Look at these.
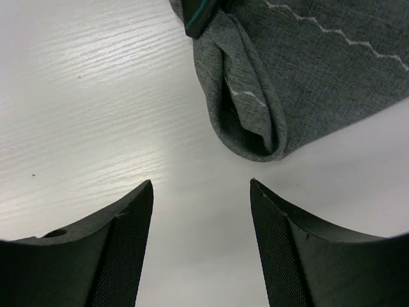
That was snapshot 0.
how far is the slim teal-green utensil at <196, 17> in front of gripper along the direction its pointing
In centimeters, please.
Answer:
Something like 10.2 centimeters.
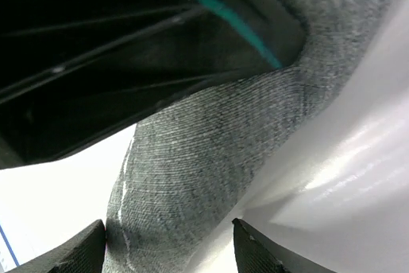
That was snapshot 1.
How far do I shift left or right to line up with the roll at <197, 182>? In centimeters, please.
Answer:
1.0 centimeters right.
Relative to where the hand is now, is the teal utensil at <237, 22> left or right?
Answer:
The teal utensil at <237, 22>? right.
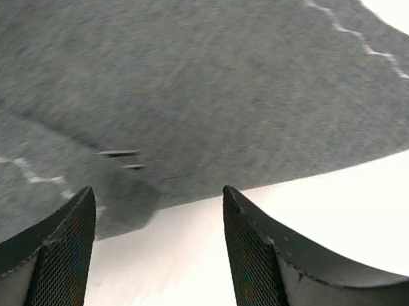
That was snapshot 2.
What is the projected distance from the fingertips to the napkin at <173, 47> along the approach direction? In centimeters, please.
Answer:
8.3 centimeters more.
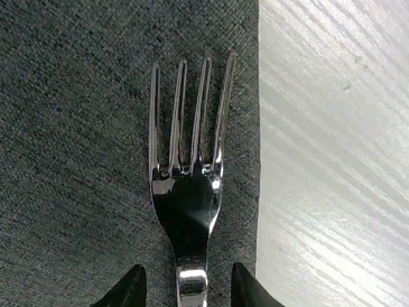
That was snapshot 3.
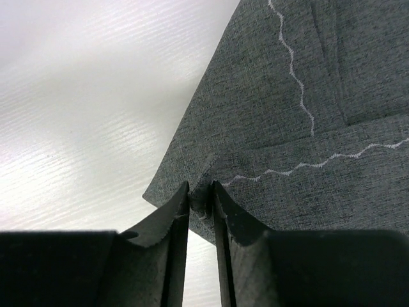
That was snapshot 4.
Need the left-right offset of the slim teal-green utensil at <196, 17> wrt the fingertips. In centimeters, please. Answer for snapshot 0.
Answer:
I'd say 0.2 centimeters left.
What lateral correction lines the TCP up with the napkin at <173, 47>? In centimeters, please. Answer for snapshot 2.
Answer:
Approximately 0.8 centimeters right.
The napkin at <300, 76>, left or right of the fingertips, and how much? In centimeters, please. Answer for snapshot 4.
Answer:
Around 6.9 centimeters right.
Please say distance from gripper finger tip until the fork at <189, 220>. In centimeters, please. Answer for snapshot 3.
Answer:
About 1.6 centimeters straight-line.
